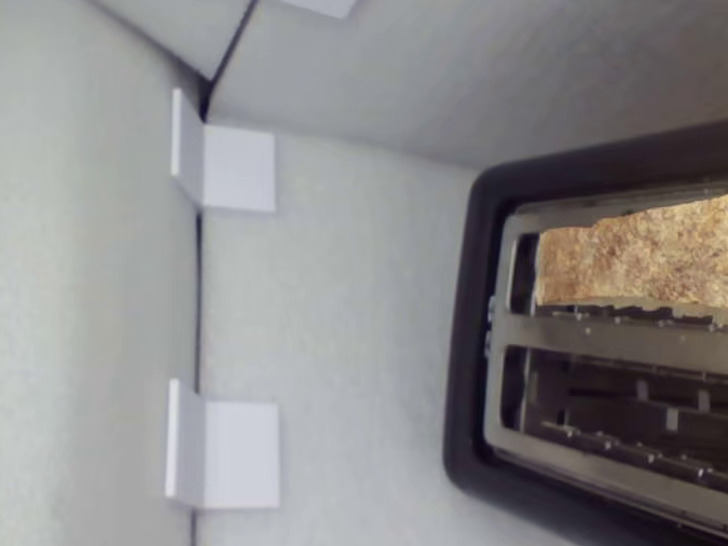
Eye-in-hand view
**Camera-to-black toaster at (469, 336) range? Tell me briefly.**
0.54 metres.

**Using depth, how far is the black toaster at (469, 336) from the surface at (711, 490)? Tell me briefly.**
I get 0.19 metres.

**Range to the surface at (711, 490)? Tell me briefly.**
Looks like 0.37 metres.

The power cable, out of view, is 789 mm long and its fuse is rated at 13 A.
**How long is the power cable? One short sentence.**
The power cable is 789 mm long.

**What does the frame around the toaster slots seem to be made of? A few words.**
Shiny, silvery metal

**How far is the surface at (285, 396) from where the picture was taken? Tell me briefly.**
It's about 0.58 metres away.

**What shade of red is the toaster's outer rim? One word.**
Black

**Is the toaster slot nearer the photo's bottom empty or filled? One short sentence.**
The visible part of that slot is empty.

